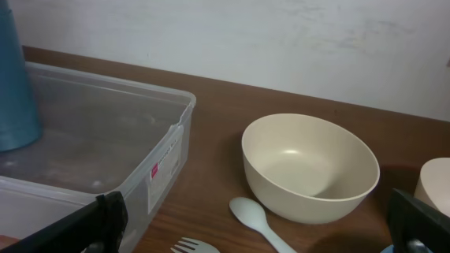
tool-frame move to the spoon seen at (247, 210) = left: 0 cm / down: 15 cm / forward: 15 cm
the cream bowl seen at (312, 170) distance from fingertips = 30 cm
the container seen at (111, 147) left or right of hand = left
end effector approach distance the container seen at (111, 147) = 24 cm
